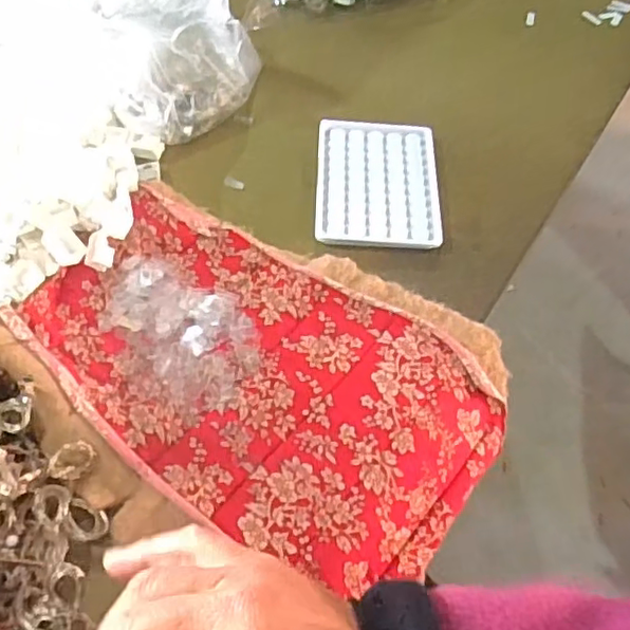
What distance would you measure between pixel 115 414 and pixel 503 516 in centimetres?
87.2

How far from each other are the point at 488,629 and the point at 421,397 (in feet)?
0.550

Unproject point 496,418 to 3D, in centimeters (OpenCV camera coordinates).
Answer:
(12.1, 6.9, 43.0)

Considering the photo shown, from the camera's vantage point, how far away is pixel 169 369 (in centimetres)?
41.1

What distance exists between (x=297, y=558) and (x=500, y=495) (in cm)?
84.3

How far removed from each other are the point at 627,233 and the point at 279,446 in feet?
4.427

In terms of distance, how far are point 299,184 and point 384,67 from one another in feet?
0.603

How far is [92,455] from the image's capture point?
37.0 cm

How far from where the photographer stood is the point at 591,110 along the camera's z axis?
0.591 meters

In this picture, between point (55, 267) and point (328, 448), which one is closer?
point (328, 448)

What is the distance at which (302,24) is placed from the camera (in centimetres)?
64.7

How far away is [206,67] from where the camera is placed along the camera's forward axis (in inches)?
20.89

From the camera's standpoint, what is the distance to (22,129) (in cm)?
49.7

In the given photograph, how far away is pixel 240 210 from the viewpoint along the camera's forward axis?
1.644ft

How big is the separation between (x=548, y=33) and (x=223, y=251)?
0.445 metres

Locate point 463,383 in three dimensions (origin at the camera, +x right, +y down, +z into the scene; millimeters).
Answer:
(97, 44, 420)

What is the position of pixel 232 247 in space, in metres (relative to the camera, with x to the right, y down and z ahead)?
(-0.060, -0.049, 0.465)

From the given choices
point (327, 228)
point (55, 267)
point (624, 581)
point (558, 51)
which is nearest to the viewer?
point (55, 267)

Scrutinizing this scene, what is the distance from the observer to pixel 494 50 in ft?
2.132

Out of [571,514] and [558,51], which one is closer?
[558,51]

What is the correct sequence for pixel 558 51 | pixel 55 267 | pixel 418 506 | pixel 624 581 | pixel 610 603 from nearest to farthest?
pixel 610 603 → pixel 418 506 → pixel 55 267 → pixel 558 51 → pixel 624 581

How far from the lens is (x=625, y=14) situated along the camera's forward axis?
0.684 m

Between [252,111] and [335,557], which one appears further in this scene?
[252,111]
